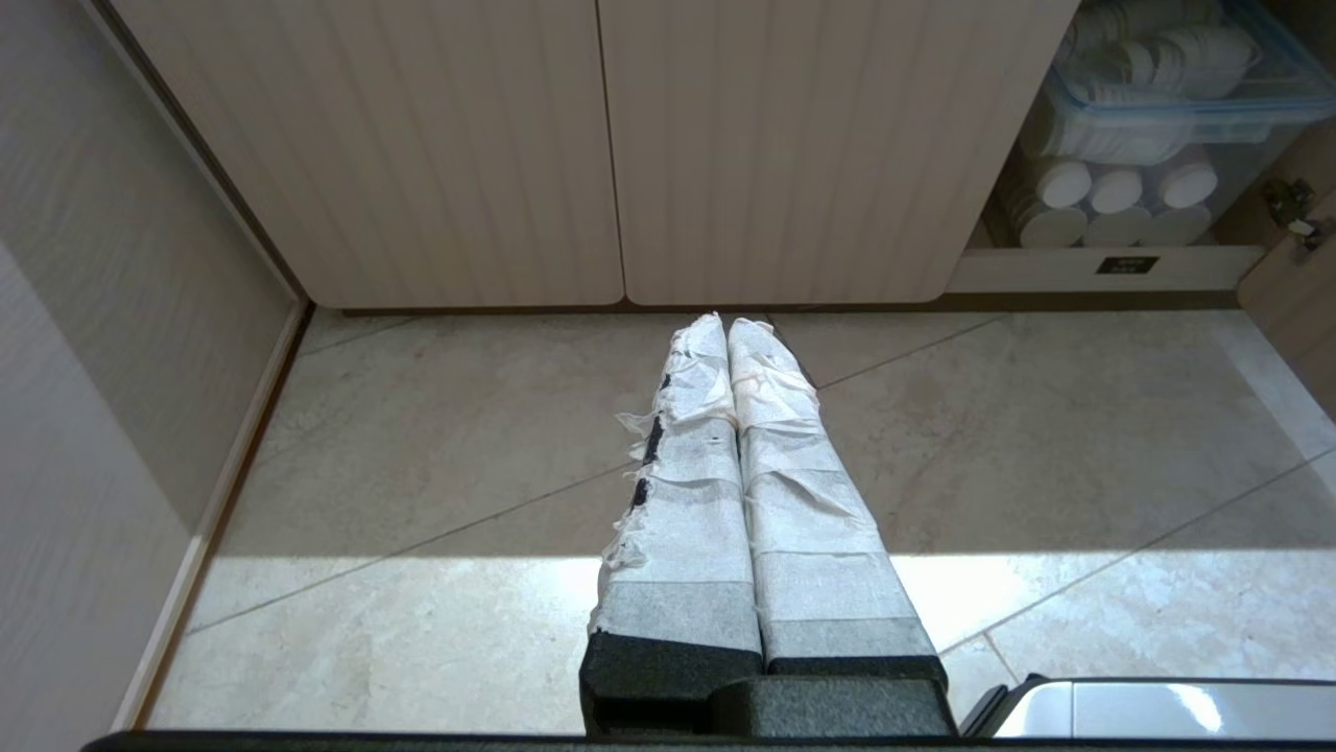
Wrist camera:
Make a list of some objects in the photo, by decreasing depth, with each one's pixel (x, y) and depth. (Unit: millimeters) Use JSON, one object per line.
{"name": "clear plastic container", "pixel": [1139, 83], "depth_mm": 799}
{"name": "beige wooden cabinet", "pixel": [1253, 136], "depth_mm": 752}
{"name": "beige wooden cabinet", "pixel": [396, 154], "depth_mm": 713}
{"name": "beige wooden cabinet", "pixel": [145, 336], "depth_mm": 691}

